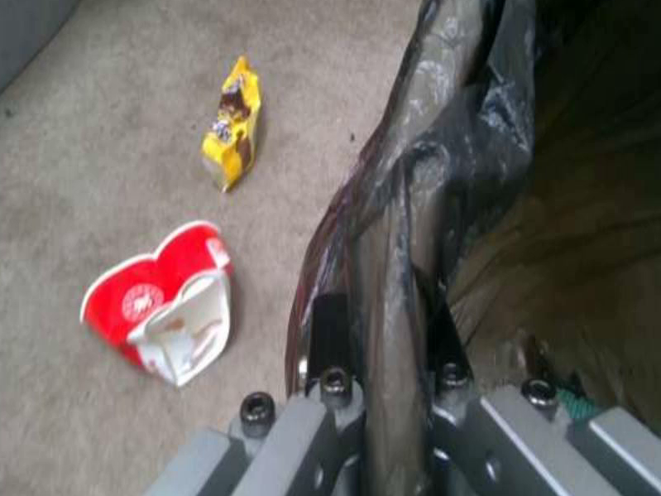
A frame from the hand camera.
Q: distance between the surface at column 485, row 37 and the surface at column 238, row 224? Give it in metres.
0.426

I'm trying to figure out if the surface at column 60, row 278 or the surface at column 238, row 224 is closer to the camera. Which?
surface at column 60, row 278

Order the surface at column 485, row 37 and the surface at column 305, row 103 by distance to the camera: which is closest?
surface at column 485, row 37

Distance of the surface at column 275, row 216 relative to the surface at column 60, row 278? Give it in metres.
0.243

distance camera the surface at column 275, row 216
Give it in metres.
0.527

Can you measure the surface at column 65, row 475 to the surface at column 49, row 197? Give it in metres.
0.274

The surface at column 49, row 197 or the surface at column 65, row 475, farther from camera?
surface at column 49, row 197

